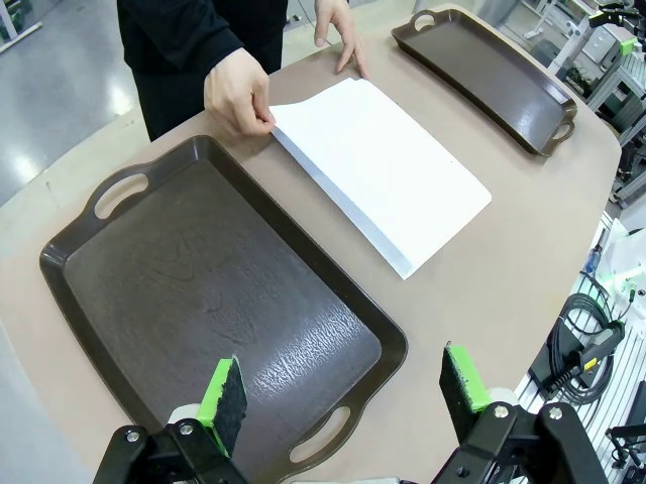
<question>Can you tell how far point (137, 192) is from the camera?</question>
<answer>434 mm</answer>
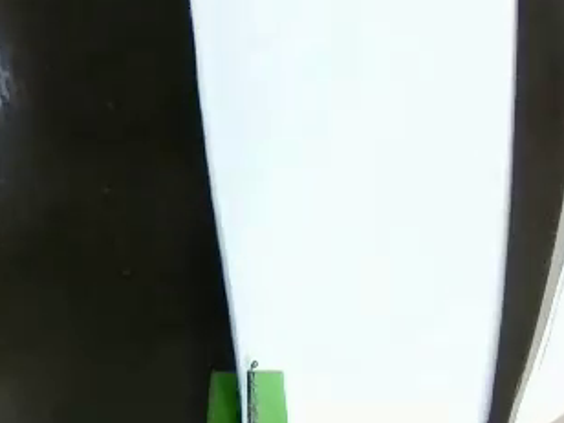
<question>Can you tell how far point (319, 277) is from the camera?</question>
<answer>225 mm</answer>
